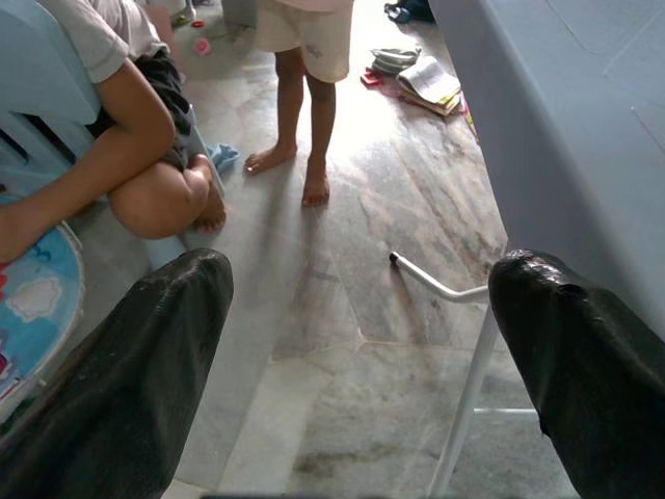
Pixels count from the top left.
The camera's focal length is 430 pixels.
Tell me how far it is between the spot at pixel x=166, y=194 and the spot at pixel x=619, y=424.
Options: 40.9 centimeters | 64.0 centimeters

64.0 centimeters

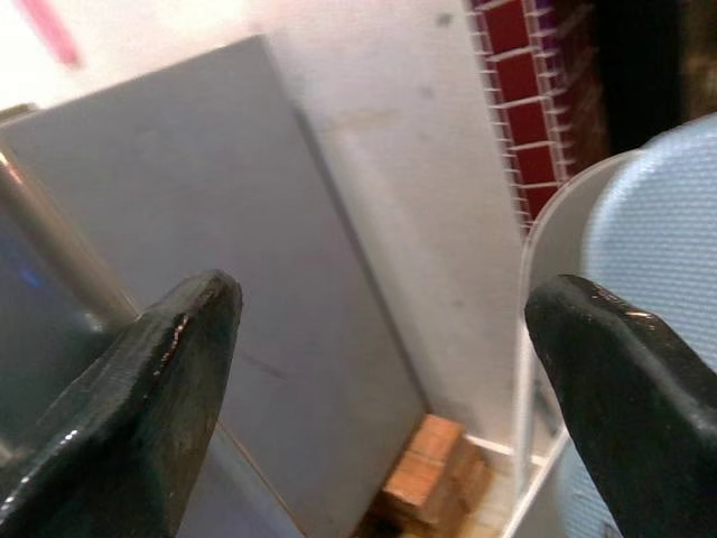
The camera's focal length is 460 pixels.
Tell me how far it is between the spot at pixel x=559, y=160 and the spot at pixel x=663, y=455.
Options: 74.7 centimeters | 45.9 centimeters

45.9 centimeters

